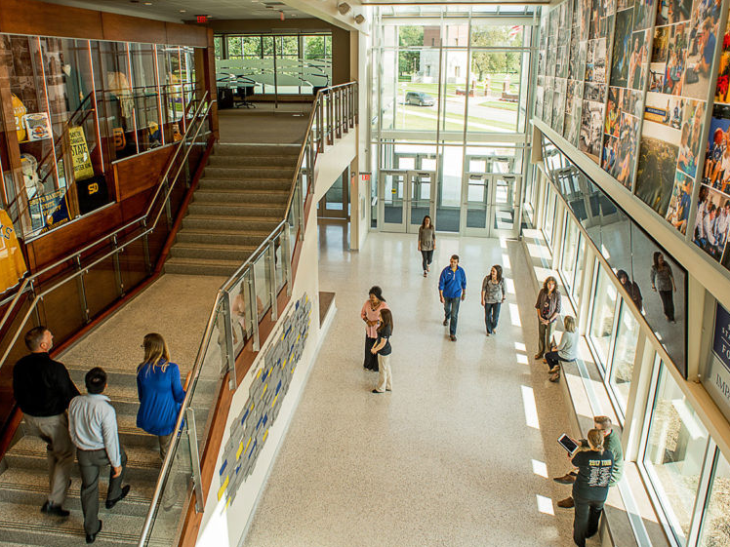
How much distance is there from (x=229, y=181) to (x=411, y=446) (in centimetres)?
516

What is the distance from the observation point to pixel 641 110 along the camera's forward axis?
5505 millimetres

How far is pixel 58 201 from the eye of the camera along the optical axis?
664cm

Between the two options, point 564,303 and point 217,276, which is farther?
point 564,303

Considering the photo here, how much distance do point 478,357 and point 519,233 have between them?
8.04m

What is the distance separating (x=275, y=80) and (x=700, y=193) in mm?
15379

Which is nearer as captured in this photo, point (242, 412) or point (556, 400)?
point (242, 412)

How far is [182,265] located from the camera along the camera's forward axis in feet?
28.6

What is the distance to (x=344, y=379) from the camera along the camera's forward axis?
9.28 m

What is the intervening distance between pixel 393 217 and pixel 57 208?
12801 mm

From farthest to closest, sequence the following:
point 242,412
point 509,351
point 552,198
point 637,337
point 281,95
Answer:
1. point 281,95
2. point 552,198
3. point 509,351
4. point 637,337
5. point 242,412

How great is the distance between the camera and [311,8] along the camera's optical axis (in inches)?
352

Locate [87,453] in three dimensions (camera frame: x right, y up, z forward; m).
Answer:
(-2.07, -1.34, 4.47)

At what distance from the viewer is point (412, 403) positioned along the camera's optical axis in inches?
341

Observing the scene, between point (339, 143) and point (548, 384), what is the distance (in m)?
6.35

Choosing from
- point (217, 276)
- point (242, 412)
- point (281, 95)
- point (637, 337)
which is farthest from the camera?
point (281, 95)

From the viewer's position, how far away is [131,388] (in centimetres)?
584

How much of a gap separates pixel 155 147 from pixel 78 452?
553cm

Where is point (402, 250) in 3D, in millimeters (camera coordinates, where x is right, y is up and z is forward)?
(1006, 629, 16146)

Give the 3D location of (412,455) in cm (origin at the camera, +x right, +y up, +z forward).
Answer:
(59, -226, 747)

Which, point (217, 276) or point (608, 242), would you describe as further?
point (217, 276)

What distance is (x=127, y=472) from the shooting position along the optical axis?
16.7 ft

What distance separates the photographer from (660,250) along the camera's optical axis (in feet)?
15.8
